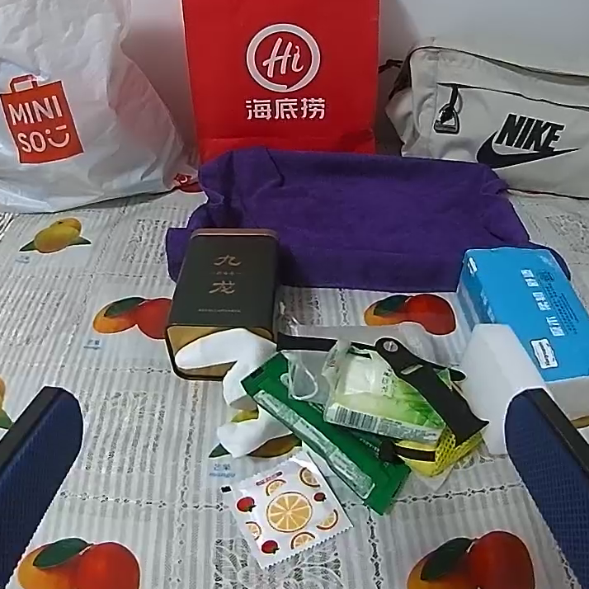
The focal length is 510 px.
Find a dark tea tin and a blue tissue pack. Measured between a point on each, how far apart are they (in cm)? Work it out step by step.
Dark tea tin: pixel (225, 300), depth ≈ 37.1 cm
Blue tissue pack: pixel (538, 318), depth ≈ 35.7 cm
Offset across the image ≈ 23.9 cm
Depth offset = 37.1 - 35.7 = 1.4 cm
Total distance = sqrt(offset across the image^2 + depth offset^2) = sqrt(23.9^2 + 1.4^2) = 23.9 cm
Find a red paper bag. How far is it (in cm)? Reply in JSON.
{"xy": [279, 54], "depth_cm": 56.3}
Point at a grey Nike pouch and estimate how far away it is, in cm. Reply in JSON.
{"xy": [517, 124], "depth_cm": 59.0}
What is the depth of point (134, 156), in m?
0.561
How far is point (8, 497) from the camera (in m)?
0.071
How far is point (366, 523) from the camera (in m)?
0.289
